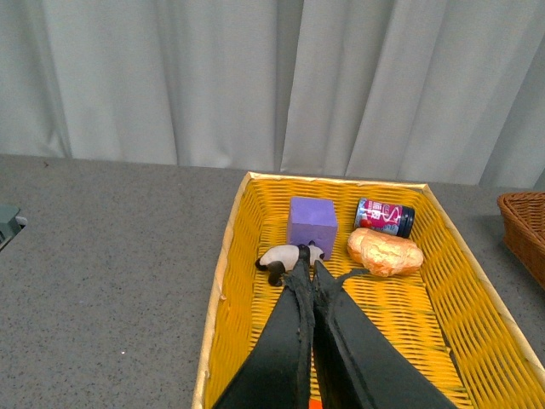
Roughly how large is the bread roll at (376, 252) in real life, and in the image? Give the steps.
Actual size ≈ 9.3 cm
Opposite edges: (347, 245), (421, 264)
Size in pixels = √((421 − 347)² + (264 − 245)²) = 76 px
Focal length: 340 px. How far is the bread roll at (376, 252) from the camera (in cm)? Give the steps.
Distance from the camera = focal length × actual size / size in pixels = 340 × 9.3 / 76 = 41.6 cm
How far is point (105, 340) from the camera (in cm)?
35.5
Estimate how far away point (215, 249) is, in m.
0.477
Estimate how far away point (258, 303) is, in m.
0.399
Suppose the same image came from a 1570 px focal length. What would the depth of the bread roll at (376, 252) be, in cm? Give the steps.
Distance from the camera = focal length × actual size / size in pixels = 1570 × 9.3 / 76 = 192.1 cm
